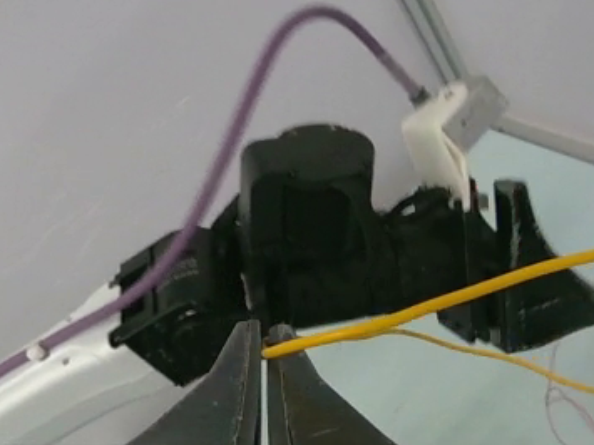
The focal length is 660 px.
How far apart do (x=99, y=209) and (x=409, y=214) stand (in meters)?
0.515

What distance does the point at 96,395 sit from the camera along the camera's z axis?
37.3cm

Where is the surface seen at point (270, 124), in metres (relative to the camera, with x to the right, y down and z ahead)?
(-0.036, -0.129, 0.874)

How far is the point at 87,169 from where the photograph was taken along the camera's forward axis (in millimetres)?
774

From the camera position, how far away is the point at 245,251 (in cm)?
35.6

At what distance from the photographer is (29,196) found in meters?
0.751

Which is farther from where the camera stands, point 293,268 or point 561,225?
point 561,225

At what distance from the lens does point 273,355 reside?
0.393ft

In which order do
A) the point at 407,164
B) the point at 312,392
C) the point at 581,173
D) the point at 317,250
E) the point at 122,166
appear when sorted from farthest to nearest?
the point at 407,164
the point at 581,173
the point at 122,166
the point at 317,250
the point at 312,392

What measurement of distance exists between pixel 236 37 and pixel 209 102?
0.085 m

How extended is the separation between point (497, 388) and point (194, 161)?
45.3cm

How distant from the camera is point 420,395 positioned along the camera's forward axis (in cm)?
75.6

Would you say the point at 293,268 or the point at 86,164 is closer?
the point at 293,268

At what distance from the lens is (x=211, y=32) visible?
0.789m

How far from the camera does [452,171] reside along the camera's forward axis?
0.377 meters

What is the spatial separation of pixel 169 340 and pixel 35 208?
0.480m

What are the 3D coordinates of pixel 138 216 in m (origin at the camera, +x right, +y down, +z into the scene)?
(-0.203, -0.007, 0.827)

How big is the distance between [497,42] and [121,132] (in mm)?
488

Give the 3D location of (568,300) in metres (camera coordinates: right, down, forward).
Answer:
(0.160, 0.046, 0.390)

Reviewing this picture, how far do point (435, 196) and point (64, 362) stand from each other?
0.776 feet

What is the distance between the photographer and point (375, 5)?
88.6cm

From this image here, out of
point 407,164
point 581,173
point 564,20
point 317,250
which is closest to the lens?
point 317,250
